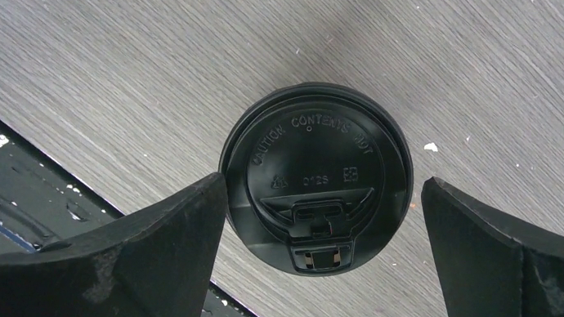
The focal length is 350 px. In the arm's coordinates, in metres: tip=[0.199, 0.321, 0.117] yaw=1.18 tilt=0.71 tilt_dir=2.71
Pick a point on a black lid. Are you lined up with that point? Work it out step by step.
Black lid: at (316, 161)
Going straight down, the gripper lands at: (323, 183)
Error right in the picture ≈ -0.003 m
Error up in the picture ≈ 0.010 m
Picture right, in the arm's axes = (cos(yaw), sin(yaw)) = (cos(1.18), sin(1.18)) = (0.381, 0.925)
Picture up, in the arm's axes = (-sin(yaw), cos(yaw)) = (-0.925, 0.381)
Move = error right × picture right + error up × picture up = -0.003 × (0.381, 0.925) + 0.010 × (-0.925, 0.381) = (-0.010, 0.001) m
New position = tip + move = (0.199, 0.321) + (-0.010, 0.001) = (0.189, 0.322) m
Distance to move = √((-0.010)² + 0.001²) = 0.010 m
Lined up (within 0.02 m)? 0.010 < 0.02, so yes
